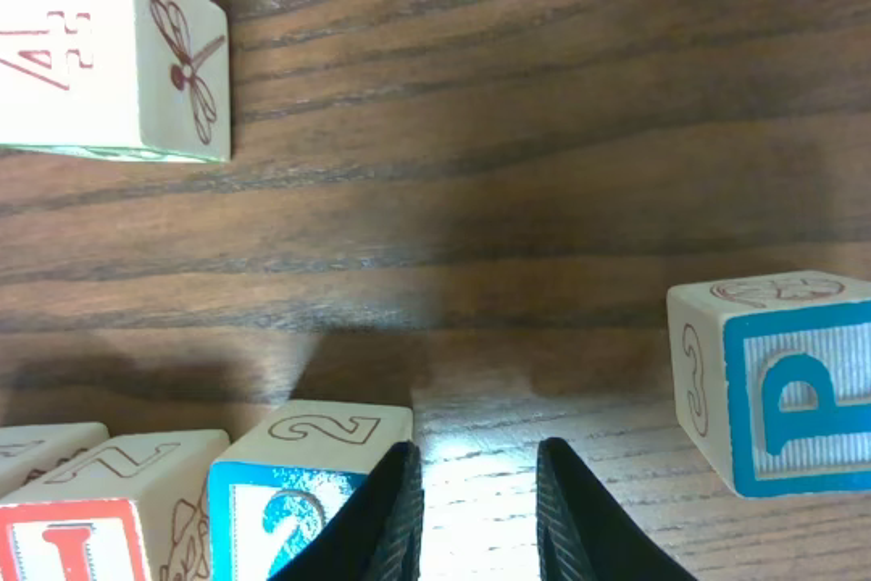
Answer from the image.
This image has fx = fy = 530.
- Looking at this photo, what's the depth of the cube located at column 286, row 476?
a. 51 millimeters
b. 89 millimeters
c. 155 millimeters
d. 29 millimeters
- b. 89 millimeters
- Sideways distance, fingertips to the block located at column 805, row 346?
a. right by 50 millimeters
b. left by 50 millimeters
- a. right by 50 millimeters
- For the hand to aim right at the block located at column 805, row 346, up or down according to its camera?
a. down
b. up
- b. up
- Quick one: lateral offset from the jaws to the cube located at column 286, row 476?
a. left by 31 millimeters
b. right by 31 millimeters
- a. left by 31 millimeters
